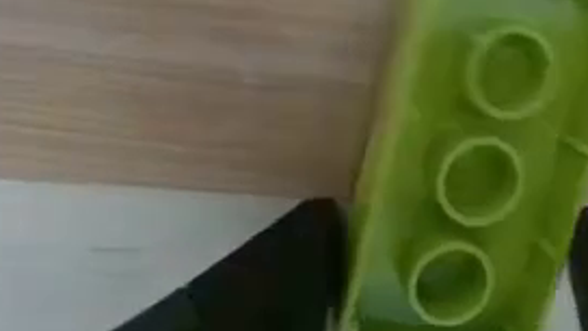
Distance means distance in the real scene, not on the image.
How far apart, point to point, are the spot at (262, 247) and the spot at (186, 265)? ~0.8 inches
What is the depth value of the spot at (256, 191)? ~4.0 inches
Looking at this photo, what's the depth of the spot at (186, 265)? ~4.1 inches
